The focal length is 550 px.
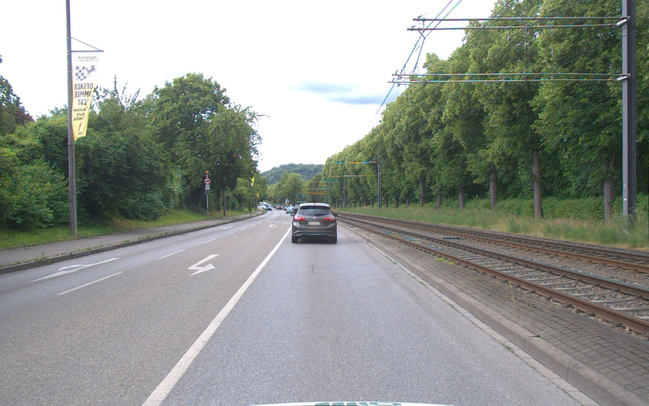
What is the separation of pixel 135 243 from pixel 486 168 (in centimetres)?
2744

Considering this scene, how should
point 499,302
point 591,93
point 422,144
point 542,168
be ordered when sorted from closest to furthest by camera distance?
point 499,302 → point 591,93 → point 542,168 → point 422,144

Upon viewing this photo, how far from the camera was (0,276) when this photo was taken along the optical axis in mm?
12835

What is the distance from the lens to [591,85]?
23.8m

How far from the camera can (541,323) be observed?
6.25m

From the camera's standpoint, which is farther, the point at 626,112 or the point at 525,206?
the point at 525,206

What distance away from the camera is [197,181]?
5637cm

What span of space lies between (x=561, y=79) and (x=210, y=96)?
4355 centimetres

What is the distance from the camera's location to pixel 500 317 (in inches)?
270

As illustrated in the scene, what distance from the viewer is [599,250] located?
17.0 meters

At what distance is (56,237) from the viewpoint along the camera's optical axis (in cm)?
2139

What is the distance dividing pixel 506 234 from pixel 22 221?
20.0 m

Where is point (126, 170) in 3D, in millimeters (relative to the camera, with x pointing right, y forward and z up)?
(-10408, 27885, 1423)

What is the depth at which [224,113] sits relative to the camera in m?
60.4

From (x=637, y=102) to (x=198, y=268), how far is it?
62.6ft

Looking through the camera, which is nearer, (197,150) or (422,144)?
(422,144)

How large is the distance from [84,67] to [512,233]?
20554 mm

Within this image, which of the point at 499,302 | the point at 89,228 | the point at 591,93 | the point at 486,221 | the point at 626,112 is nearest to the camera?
the point at 499,302

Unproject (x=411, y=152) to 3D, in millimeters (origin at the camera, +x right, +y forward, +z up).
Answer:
(9379, 62941, 5221)

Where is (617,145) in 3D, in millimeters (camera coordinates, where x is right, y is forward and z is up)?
(12759, 24255, 2294)

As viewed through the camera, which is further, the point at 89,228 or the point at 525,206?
the point at 525,206

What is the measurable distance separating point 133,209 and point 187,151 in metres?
20.0

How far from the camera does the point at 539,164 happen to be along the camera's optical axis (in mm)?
33007
